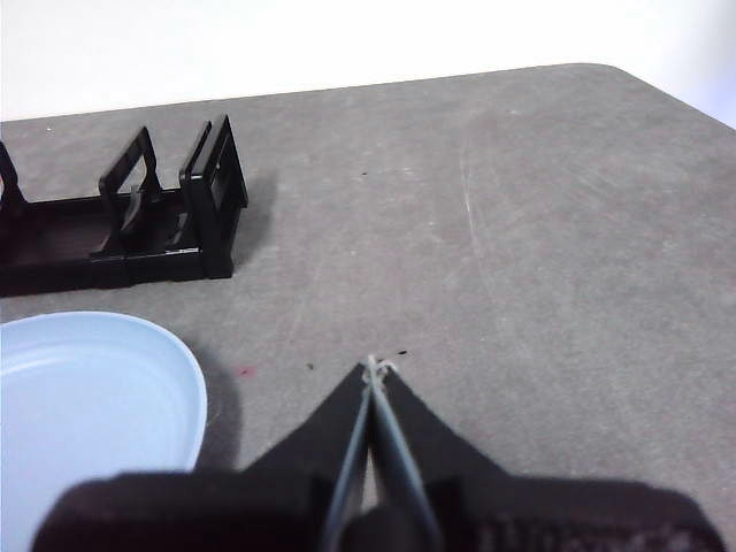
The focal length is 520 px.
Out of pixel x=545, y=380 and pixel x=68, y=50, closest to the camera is pixel x=545, y=380.
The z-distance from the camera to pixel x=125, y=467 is 24.3 centimetres.
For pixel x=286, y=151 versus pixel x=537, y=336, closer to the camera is pixel x=537, y=336.
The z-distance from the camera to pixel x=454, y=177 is 46.8 centimetres.
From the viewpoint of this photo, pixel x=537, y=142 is 51.9 centimetres away.
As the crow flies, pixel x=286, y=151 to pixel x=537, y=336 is 34.9 centimetres.
